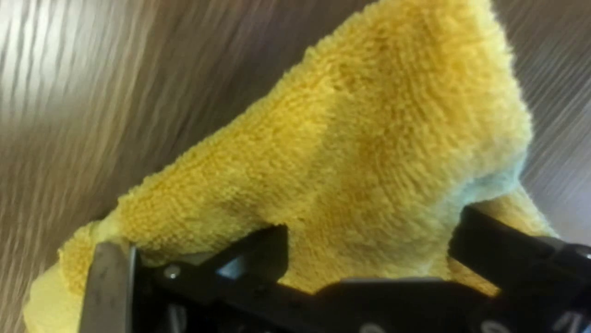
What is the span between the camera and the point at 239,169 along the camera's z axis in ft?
0.386
